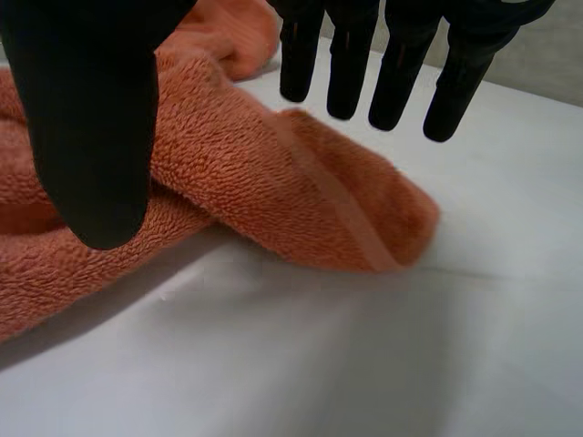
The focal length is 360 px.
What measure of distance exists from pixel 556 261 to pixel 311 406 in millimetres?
162

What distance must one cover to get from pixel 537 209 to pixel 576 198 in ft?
0.150

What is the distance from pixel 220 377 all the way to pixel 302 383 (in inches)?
1.11

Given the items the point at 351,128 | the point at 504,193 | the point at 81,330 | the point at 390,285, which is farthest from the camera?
the point at 351,128

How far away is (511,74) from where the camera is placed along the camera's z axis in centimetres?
55.4

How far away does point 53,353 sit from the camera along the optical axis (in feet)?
0.431

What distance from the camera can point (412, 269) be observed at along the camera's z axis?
177mm

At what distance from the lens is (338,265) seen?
0.169 metres

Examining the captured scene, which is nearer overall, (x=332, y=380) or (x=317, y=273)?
(x=332, y=380)

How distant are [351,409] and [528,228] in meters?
0.171

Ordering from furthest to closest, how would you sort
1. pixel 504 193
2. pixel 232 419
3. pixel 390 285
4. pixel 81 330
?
pixel 504 193 → pixel 390 285 → pixel 81 330 → pixel 232 419

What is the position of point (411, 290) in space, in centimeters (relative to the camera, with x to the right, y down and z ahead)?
(5.6, 3.5, 16.4)

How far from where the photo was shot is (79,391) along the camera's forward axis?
0.120m

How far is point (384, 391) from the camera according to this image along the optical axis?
0.406ft

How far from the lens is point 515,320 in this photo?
0.156 meters

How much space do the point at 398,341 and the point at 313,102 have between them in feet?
0.967

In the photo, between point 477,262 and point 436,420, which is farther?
point 477,262

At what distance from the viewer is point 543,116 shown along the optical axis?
0.435 metres

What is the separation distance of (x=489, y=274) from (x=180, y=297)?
149mm

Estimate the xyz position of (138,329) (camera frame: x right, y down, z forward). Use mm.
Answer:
(-58, 44, 140)

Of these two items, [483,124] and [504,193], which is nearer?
[504,193]

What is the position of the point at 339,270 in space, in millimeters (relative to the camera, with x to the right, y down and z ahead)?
(24, 26, 172)

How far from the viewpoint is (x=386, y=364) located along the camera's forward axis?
0.132 metres
